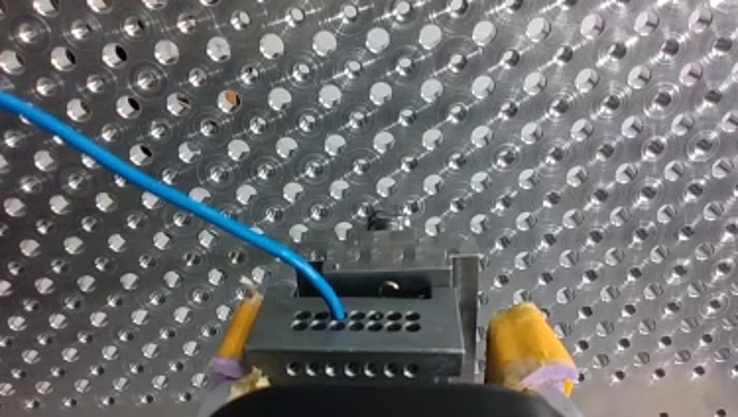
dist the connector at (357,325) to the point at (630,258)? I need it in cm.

Approx. 17.9cm

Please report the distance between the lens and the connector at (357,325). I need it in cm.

Approx. 13.2cm

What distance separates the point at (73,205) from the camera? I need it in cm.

Approx. 25.8cm

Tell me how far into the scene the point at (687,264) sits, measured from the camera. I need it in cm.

Approx. 26.5cm

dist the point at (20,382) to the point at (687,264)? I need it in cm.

Approx. 32.8cm

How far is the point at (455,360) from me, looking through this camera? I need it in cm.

Approx. 12.2cm

